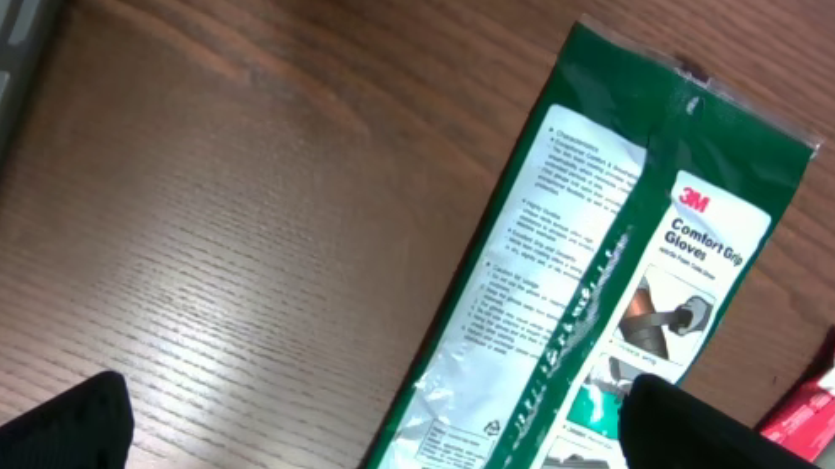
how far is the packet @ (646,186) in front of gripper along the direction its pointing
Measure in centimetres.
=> About 16.3 centimetres.
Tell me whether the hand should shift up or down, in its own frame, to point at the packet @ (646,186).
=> Down.
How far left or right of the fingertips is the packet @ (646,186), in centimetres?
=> Right 12.8 centimetres.
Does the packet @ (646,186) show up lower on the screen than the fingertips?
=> No.
